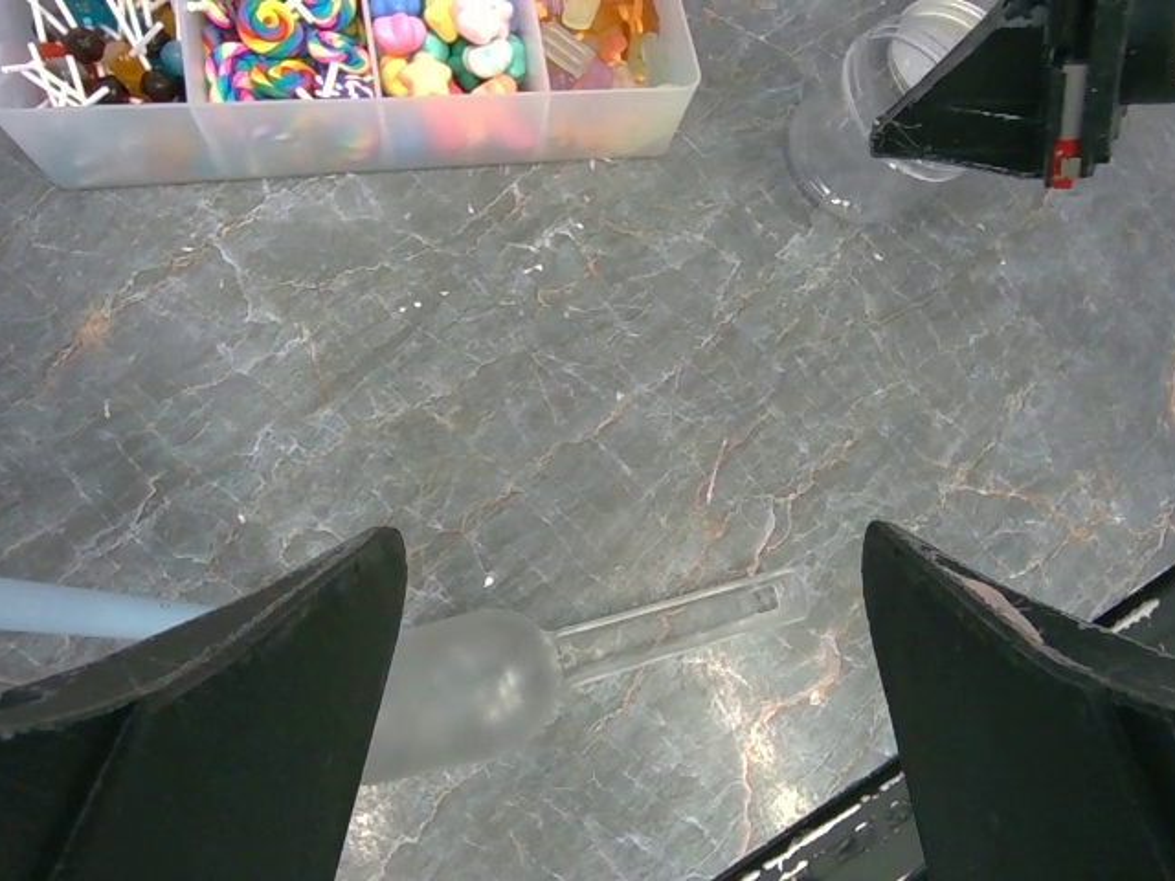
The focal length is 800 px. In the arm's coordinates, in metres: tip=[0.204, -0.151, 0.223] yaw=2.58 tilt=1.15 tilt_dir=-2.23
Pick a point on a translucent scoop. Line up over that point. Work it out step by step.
Translucent scoop: at (483, 670)
Spot straight below the gripper: (534, 605)
Offset right in the image ≈ -0.021 m
Offset up in the image ≈ -0.026 m
Image right, in the arm's axes = (cos(yaw), sin(yaw)) = (cos(2.58), sin(2.58)) = (-0.846, 0.533)
Image up, in the arm's axes = (-sin(yaw), cos(yaw)) = (-0.533, -0.846)
Move = offset right × image right + offset up × image up = -0.021 × (-0.846, 0.533) + (-0.026) × (-0.533, -0.846) = (0.032, 0.011) m
Target = tip + move = (0.204, -0.151) + (0.032, 0.011) = (0.236, -0.140) m
Distance to move = √(0.032² + 0.011²) = 0.034 m
Lined up to begin with (within 0.02 m)? 0.034 ≥ 0.02, so no
